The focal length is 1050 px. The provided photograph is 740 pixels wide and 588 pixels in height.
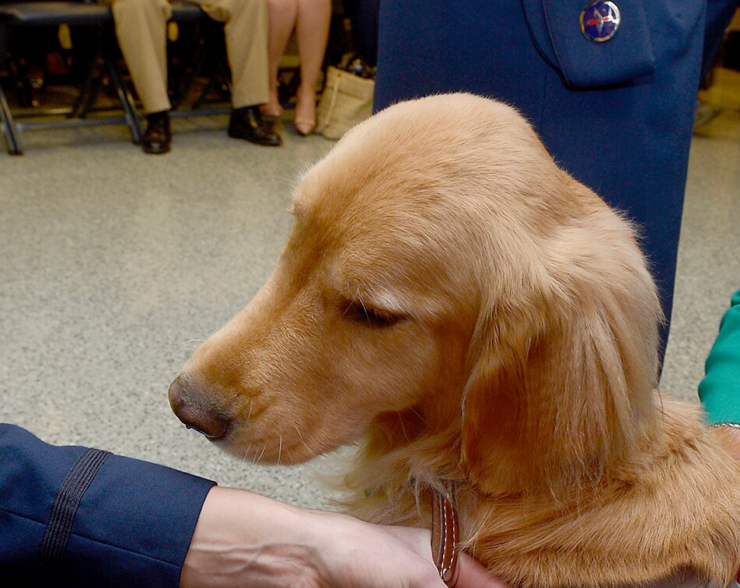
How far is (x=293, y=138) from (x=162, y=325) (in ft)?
9.35

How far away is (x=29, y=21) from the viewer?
503 cm

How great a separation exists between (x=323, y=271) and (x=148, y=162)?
4000mm

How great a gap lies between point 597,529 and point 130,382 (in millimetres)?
1845

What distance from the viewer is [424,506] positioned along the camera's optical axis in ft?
3.50

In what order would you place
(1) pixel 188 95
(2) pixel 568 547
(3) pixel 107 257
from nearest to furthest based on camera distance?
(2) pixel 568 547, (3) pixel 107 257, (1) pixel 188 95

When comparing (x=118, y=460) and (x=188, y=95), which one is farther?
(x=188, y=95)

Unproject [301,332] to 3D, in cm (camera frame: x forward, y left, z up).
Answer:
(109, 7, -4)

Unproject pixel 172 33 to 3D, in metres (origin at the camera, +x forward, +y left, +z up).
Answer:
(7.05, 1.29, 1.69)

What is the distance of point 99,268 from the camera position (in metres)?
3.40

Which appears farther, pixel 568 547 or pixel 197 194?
pixel 197 194

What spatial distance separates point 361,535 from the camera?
1.02m

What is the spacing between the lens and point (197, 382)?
111cm

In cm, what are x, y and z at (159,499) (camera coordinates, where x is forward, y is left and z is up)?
(104, 21, -21)

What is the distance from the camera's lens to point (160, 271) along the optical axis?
11.1 ft

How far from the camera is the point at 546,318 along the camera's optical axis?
98 centimetres

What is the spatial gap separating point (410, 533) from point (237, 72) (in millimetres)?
4676

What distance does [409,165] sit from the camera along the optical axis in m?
1.05

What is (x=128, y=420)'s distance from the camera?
2418mm

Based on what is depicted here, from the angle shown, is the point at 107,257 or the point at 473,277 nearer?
the point at 473,277

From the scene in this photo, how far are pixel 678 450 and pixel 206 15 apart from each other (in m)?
5.07

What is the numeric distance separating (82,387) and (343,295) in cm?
166

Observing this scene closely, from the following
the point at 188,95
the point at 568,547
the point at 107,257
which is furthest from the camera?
the point at 188,95
